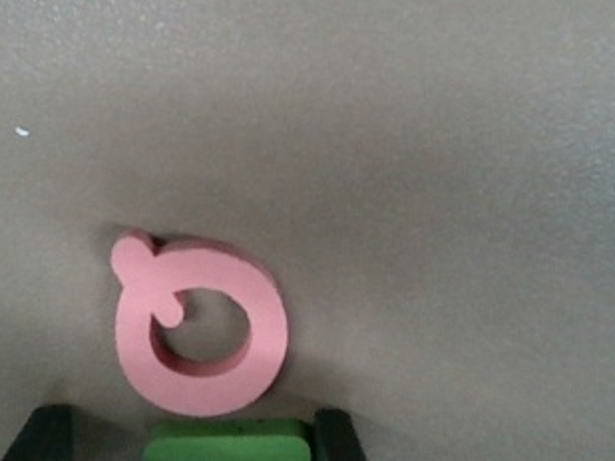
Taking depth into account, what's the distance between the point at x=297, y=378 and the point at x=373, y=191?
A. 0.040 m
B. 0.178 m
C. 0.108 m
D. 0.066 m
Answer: A
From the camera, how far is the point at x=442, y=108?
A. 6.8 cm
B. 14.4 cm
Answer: B
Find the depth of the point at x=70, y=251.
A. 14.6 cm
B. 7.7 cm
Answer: A
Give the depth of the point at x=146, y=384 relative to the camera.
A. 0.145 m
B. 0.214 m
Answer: A
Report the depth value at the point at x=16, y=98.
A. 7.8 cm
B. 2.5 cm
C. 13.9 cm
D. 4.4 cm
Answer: C
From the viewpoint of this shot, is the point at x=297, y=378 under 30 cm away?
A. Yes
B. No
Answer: A
